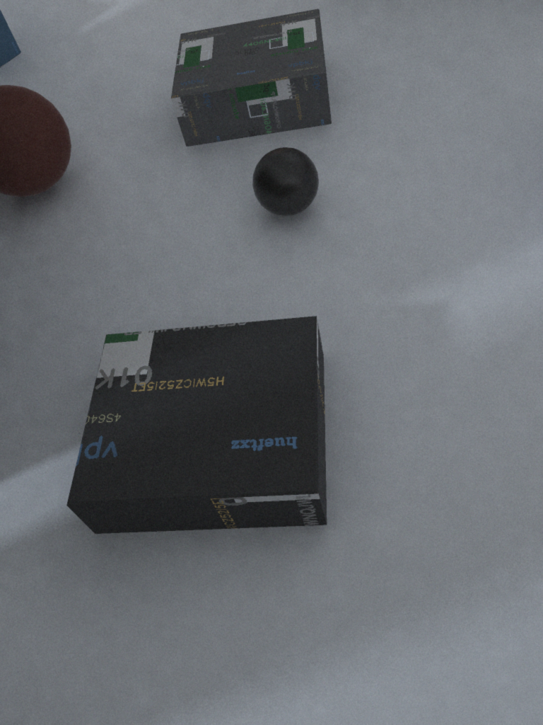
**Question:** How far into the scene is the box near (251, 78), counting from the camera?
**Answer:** 13.7 inches

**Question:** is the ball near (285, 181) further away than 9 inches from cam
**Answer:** yes

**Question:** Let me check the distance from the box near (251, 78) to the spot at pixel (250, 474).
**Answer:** 9.0 inches

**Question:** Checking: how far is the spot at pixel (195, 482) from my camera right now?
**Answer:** 8.5 inches

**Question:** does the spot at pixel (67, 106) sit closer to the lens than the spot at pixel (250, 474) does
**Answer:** no

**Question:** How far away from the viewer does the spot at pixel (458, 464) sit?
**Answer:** 9.2 inches

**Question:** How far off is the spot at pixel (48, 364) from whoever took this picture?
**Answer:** 11.6 inches

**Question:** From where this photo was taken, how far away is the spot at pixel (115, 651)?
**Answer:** 8.4 inches

